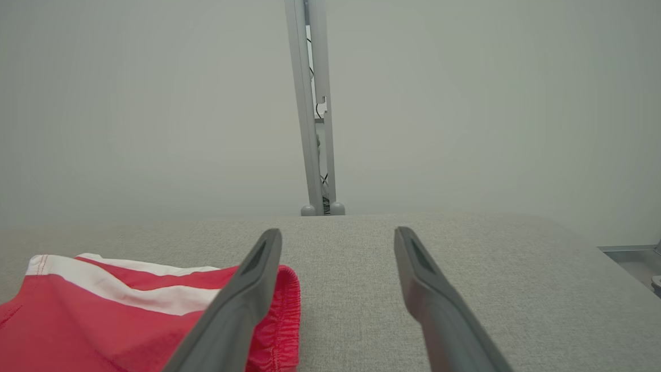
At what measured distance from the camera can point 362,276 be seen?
28.7 cm

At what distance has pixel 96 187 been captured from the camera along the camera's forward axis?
0.732 meters

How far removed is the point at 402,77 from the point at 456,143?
0.652 ft

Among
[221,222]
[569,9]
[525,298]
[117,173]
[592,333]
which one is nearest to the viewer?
[592,333]

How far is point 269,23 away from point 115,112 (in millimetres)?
409

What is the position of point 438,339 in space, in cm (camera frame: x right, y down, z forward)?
(2.6, 3.6, 6.3)

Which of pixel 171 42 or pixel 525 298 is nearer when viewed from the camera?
pixel 525 298

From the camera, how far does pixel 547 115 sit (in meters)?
0.626

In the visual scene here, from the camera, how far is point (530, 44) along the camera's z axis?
0.576 metres

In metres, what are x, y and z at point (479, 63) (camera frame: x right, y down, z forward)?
(0.311, -0.253, 0.597)

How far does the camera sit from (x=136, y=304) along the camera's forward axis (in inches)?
9.54

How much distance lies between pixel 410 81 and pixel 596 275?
47.8 centimetres

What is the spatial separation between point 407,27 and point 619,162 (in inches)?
24.16

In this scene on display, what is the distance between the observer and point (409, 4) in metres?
0.565

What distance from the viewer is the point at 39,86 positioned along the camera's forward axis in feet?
2.087

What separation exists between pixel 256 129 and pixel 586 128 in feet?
2.494

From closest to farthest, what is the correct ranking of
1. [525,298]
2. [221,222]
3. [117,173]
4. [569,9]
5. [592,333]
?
[592,333], [525,298], [221,222], [569,9], [117,173]

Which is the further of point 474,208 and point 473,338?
point 474,208

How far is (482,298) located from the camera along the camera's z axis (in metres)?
0.250

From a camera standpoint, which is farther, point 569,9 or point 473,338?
point 569,9

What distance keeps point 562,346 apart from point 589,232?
2.473ft

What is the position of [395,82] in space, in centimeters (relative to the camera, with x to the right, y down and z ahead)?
(13.9, -22.2, 62.1)

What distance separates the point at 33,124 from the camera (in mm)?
669
